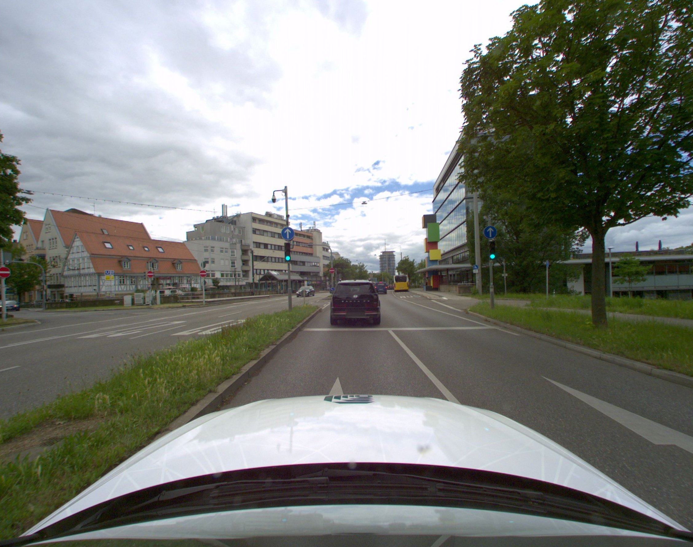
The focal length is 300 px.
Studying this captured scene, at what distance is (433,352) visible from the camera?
20.9ft

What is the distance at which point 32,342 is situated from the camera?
9.01 m

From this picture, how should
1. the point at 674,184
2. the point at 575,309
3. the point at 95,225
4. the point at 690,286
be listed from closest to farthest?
the point at 674,184 → the point at 575,309 → the point at 690,286 → the point at 95,225

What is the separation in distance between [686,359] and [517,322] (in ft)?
16.4

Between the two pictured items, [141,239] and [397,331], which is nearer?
[397,331]

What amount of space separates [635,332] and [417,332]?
4930 mm

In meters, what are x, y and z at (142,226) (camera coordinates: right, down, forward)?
(-47.43, -10.74, 69.21)

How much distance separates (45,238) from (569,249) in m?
82.5

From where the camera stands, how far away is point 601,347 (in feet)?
19.7

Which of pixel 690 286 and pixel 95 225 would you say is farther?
pixel 95 225

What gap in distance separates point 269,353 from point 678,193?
9.97 m

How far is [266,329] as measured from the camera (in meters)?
7.99

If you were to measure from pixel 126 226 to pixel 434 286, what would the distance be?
66.8 metres

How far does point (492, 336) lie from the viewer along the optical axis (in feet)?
27.3

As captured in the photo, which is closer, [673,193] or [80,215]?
[673,193]

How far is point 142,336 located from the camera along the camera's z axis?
936 centimetres

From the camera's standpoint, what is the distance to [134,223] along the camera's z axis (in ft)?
224

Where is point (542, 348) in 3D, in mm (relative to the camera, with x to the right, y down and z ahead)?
(4415, 1671, 6663)

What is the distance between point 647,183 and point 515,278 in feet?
90.1

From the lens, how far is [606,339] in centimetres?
634

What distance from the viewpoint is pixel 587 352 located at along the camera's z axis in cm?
612

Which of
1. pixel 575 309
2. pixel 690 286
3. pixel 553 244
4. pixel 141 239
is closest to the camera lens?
pixel 575 309

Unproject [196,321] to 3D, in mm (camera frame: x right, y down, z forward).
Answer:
(-6768, 2160, 13344)
